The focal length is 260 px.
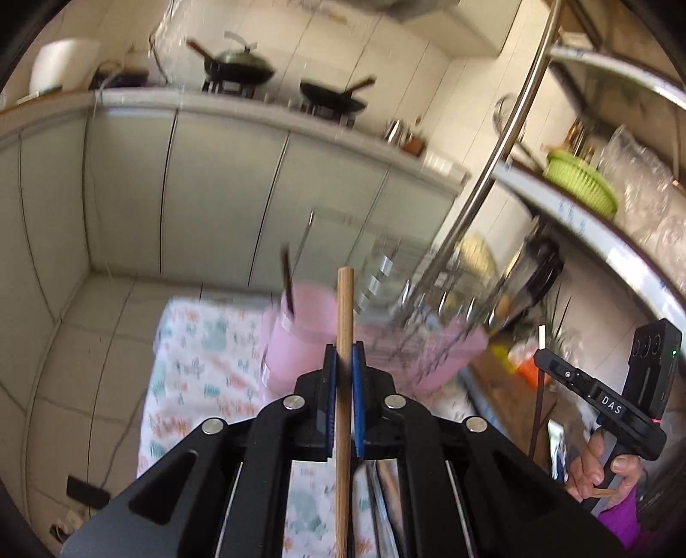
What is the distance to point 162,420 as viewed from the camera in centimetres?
22.1

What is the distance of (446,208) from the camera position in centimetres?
111.5

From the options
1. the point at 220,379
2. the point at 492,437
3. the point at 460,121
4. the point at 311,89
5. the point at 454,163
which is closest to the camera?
the point at 492,437

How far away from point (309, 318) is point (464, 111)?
1.37 metres

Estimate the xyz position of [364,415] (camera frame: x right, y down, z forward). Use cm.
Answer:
(0.6, 4.2, 7.7)

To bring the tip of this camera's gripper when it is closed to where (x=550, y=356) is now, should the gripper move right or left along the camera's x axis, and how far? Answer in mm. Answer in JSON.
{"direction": "right", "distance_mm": 190}

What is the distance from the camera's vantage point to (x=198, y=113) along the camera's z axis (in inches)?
23.84

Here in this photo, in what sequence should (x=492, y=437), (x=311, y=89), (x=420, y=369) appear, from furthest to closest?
(x=311, y=89), (x=420, y=369), (x=492, y=437)

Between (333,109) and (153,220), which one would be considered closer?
(153,220)

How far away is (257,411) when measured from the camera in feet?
0.95

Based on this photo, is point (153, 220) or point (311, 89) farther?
point (311, 89)

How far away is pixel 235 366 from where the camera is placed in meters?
0.33

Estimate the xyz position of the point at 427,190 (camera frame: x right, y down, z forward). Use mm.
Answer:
(350, -390, 1027)

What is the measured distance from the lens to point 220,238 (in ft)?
2.98

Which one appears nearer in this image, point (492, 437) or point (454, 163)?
point (492, 437)

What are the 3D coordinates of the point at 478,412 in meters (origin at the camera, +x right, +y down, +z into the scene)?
(0.282, 0.271, 0.456)

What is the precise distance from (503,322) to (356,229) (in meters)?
0.68

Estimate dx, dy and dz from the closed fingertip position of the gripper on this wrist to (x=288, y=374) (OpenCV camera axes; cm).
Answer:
(-5.9, 6.3, 13.4)

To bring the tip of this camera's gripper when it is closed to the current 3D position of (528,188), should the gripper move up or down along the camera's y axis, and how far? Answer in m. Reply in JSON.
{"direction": "up", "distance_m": 0.228}

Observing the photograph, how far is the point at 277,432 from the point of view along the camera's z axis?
2.51 inches

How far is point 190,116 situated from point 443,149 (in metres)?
1.17

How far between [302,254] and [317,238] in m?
0.09

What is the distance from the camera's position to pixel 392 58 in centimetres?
105.1

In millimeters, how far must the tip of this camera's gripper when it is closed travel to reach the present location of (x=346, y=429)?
39

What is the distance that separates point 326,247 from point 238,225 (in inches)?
14.51

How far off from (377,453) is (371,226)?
1.05 metres

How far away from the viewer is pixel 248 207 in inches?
34.25
